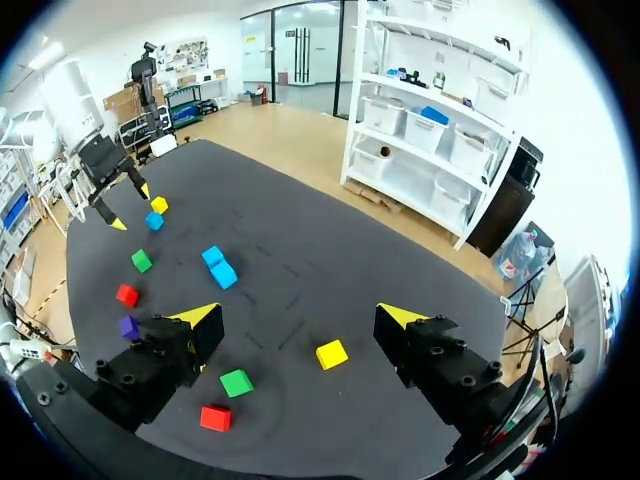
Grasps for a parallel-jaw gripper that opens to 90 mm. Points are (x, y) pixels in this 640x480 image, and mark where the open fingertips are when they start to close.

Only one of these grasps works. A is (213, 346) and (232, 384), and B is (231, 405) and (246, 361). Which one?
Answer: B

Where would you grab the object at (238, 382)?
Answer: [[223, 390], [257, 377]]

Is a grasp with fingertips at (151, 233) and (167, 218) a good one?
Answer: Yes

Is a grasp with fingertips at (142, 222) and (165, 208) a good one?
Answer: No

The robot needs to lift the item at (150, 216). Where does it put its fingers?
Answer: [[145, 232], [169, 217]]

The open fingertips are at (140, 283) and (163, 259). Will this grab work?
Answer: No

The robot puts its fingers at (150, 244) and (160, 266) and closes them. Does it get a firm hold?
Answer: No

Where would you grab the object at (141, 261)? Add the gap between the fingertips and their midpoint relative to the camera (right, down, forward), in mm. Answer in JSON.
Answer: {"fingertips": [[134, 277], [155, 253]], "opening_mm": 71, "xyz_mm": [-324, 64, 331]}

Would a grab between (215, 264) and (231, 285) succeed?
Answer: No

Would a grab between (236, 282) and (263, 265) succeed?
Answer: No

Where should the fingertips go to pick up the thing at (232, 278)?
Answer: [[208, 278], [233, 262]]

